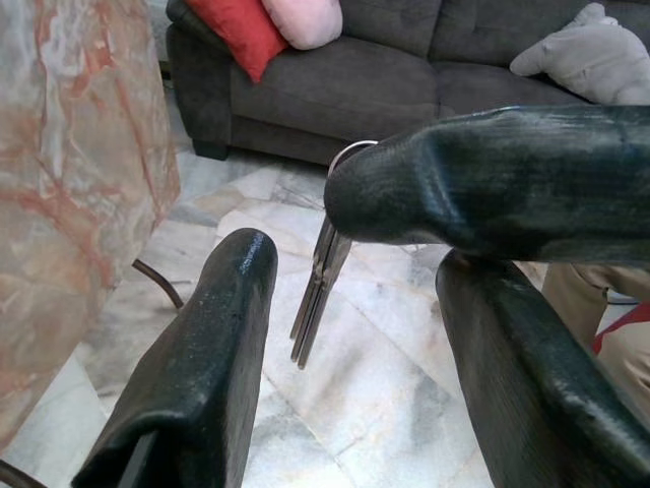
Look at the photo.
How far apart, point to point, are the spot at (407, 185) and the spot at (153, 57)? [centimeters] The vector from the spot at (407, 185) to the spot at (153, 57) has a length of 90.1 cm.
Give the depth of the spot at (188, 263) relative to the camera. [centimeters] From where the picture was taken, the spot at (188, 263) is about 112.6 cm away.
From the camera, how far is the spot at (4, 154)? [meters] The distance from the camera to the spot at (4, 154) is 0.499 m.
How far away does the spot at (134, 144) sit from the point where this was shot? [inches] From the lens, the spot at (134, 144) is about 30.7 in away.
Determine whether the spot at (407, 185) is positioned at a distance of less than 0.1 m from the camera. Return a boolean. True
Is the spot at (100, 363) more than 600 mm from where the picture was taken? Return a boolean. True
